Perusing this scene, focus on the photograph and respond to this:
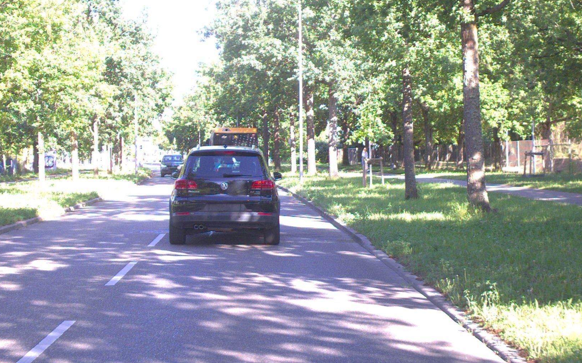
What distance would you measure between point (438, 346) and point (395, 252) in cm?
867

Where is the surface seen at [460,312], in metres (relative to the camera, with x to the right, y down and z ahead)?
(1.61, 1.24, 11.68)

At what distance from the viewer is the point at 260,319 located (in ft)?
36.7

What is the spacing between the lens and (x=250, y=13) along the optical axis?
53.9 metres

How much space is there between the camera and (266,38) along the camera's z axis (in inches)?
2152

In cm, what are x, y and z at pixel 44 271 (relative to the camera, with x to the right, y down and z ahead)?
(-324, 118, 1605)

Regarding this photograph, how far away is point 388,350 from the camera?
9.48 m

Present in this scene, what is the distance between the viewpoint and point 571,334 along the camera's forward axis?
923 centimetres

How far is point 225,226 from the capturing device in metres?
19.3

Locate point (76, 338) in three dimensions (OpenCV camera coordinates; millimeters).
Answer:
(-1750, 1281, 10013)

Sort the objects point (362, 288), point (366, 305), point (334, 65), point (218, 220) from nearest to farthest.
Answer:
point (366, 305) < point (362, 288) < point (218, 220) < point (334, 65)

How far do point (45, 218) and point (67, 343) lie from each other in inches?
791

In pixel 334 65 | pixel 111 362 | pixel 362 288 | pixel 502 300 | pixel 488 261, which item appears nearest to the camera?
pixel 111 362

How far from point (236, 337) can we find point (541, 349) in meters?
2.61

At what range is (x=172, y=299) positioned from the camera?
12698mm

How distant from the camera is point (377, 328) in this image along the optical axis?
1071cm

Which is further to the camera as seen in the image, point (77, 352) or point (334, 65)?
point (334, 65)

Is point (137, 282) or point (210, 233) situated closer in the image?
point (137, 282)

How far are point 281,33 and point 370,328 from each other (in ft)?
165

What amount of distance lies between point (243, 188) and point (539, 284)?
7276 millimetres

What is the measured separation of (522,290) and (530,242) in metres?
6.66

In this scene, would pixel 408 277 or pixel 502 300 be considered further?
pixel 408 277

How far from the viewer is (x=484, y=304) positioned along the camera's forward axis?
37.4 feet
